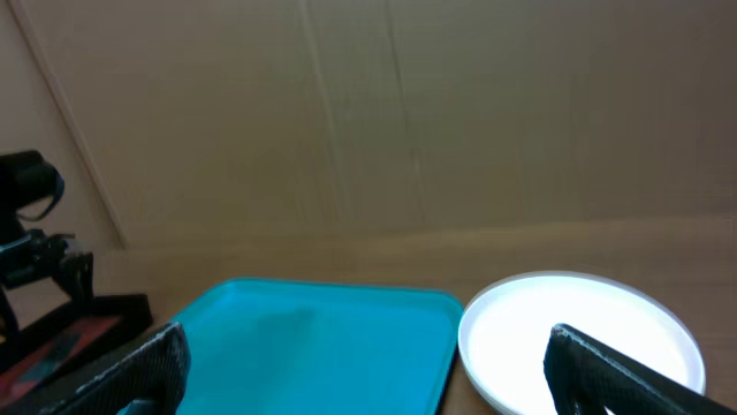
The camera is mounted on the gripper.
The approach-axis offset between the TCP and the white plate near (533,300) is 24.3 cm.
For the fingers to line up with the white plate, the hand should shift 17.5 cm right.
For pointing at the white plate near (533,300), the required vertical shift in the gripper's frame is down.
